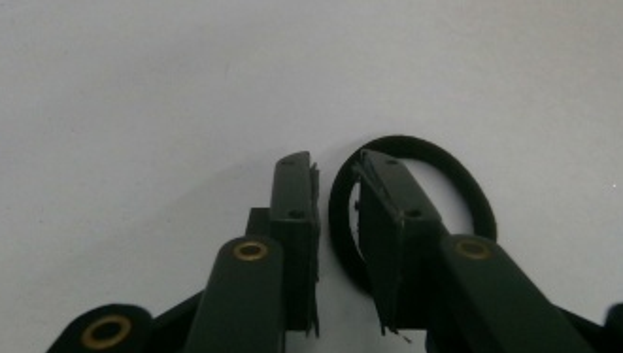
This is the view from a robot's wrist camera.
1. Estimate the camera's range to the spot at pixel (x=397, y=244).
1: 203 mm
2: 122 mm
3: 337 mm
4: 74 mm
4: 74 mm
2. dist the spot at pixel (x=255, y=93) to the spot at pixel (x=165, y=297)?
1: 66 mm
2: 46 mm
1: 66 mm
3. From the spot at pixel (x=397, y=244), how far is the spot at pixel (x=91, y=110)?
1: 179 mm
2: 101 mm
2: 101 mm
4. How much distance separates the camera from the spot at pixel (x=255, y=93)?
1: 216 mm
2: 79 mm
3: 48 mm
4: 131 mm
4: 131 mm
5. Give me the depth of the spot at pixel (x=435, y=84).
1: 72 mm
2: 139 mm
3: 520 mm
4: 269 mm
2: 139 mm
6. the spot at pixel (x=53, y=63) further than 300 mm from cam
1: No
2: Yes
1: No
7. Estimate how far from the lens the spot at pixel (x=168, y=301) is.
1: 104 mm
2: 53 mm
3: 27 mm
1: 104 mm
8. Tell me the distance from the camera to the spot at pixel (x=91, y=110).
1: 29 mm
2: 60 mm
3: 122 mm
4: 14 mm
3: 122 mm
